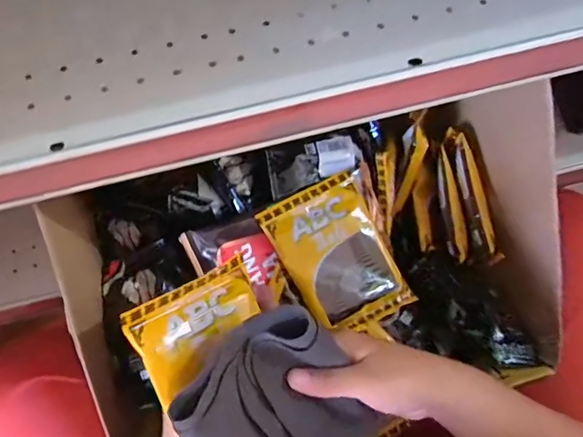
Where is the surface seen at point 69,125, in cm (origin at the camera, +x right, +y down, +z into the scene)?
(-14.7, -6.2, 30.0)

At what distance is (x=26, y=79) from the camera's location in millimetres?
311

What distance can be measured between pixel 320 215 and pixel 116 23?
8.80 inches

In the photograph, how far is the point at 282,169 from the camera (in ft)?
1.438

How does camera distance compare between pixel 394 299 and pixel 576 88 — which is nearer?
pixel 394 299

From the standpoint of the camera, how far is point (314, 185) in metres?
0.438

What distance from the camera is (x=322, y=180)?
0.442 m

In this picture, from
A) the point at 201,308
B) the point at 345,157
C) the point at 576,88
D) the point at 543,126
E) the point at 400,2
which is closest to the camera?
the point at 201,308

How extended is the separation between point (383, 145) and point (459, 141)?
7.1 cm

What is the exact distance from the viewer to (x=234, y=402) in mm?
284

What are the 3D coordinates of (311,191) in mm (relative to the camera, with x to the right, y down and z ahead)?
(16, -24, 433)

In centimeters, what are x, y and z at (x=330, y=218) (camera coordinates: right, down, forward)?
(3.3, 0.0, 42.5)

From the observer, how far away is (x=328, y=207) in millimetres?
429

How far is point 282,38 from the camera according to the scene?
0.333m

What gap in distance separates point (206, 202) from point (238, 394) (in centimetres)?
19.5

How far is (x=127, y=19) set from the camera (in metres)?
0.337

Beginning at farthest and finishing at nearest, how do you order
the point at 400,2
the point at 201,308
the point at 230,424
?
the point at 400,2 → the point at 201,308 → the point at 230,424

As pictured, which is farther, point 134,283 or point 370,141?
point 370,141

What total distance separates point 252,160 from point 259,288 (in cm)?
11.6

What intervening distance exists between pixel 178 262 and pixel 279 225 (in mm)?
96

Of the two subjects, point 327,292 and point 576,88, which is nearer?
point 327,292

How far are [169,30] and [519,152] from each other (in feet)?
0.989

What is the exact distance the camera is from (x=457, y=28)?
34.8cm
